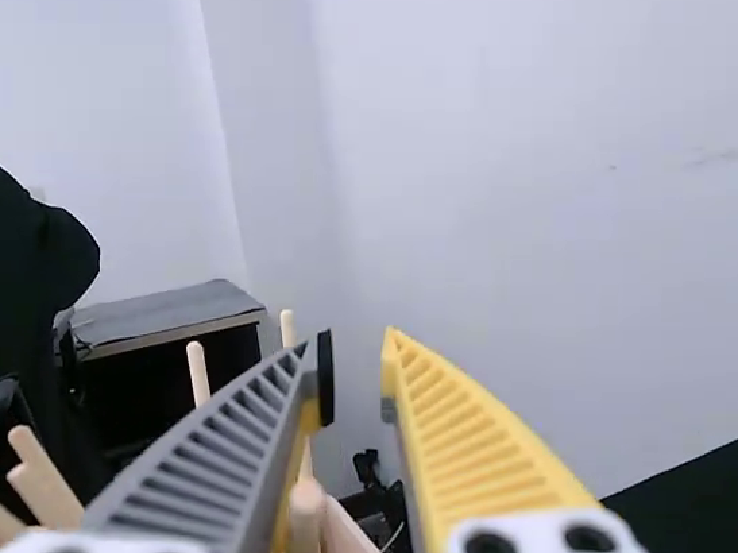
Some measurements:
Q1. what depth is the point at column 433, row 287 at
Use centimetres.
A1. Around 115.0 cm.

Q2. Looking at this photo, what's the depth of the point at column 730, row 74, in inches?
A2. Around 24.6 in.

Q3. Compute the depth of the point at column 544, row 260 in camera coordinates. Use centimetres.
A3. Around 88.5 cm.

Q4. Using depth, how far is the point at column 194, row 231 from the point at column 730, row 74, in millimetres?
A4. Around 1271 mm.

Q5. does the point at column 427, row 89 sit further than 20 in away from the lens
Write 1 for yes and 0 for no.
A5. 1

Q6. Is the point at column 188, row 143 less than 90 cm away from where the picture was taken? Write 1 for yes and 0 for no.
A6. 0

